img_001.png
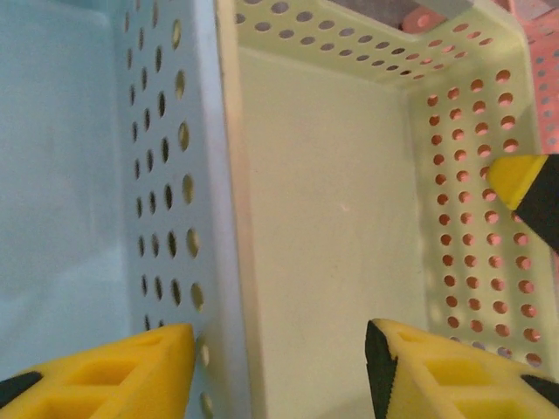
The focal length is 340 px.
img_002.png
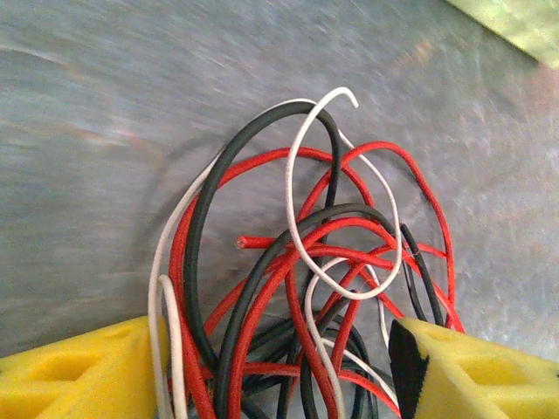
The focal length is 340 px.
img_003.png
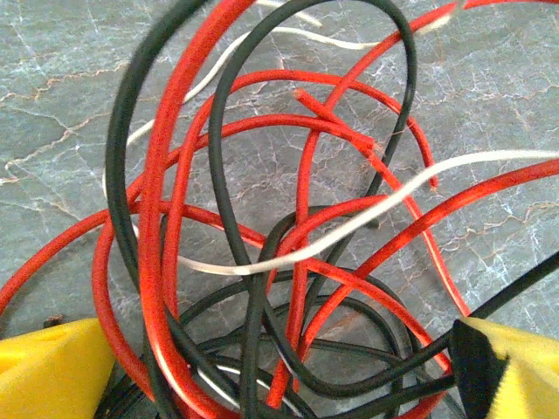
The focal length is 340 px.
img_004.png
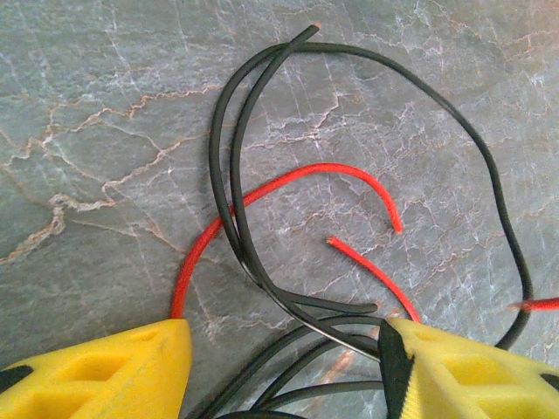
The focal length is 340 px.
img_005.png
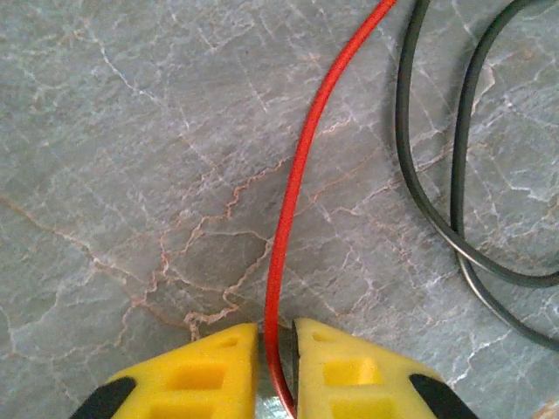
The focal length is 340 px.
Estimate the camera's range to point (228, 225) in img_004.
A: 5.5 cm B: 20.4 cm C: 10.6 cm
C
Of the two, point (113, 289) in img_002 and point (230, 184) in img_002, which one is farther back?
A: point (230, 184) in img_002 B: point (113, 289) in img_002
A
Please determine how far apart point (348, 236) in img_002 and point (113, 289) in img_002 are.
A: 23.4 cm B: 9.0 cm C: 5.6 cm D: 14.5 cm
B
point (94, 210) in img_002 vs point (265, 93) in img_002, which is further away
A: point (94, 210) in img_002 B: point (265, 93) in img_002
B
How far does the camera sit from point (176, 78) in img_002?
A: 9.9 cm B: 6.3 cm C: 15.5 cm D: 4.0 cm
A
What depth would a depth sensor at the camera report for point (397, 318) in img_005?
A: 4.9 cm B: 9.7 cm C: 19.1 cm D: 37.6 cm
B
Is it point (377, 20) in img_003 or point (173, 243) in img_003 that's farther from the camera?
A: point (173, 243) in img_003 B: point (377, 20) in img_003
B
